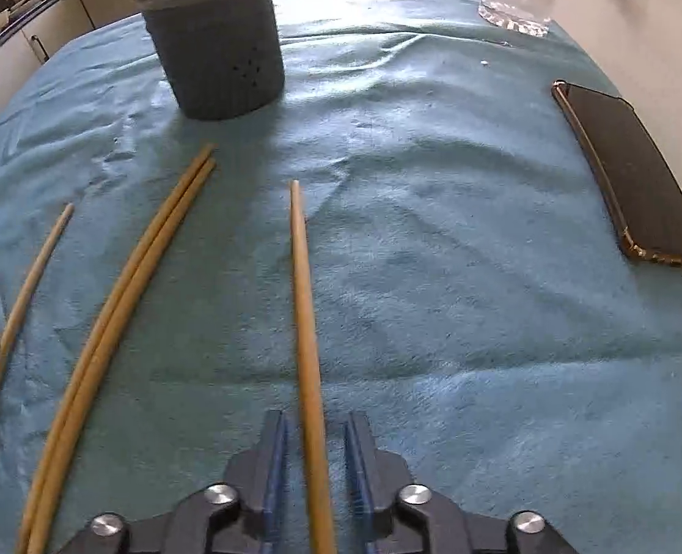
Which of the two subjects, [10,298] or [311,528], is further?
[10,298]

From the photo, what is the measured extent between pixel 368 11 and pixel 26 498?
45.3cm

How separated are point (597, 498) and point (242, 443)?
0.143m

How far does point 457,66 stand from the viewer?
0.800 ft

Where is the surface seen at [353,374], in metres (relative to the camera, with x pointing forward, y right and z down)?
(0.135, 0.005, 0.036)

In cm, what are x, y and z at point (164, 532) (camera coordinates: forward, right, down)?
(5.7, -3.6, 5.1)

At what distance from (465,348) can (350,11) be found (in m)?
0.341

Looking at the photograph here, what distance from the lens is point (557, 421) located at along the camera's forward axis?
12.1 cm

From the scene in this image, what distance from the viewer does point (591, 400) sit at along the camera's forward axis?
12.4 cm

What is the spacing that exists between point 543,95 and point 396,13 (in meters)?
0.170

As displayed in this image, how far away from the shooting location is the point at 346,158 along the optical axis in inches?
7.53

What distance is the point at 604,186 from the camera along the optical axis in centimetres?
18.0

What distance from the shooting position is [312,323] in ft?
0.467

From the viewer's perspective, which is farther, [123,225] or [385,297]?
[123,225]

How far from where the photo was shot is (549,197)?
17.8 centimetres

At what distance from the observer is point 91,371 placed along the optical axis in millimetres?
131

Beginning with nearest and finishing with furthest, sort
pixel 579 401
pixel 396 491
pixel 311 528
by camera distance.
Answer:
pixel 396 491
pixel 311 528
pixel 579 401

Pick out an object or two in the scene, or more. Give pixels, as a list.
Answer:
- black phone [631,178]
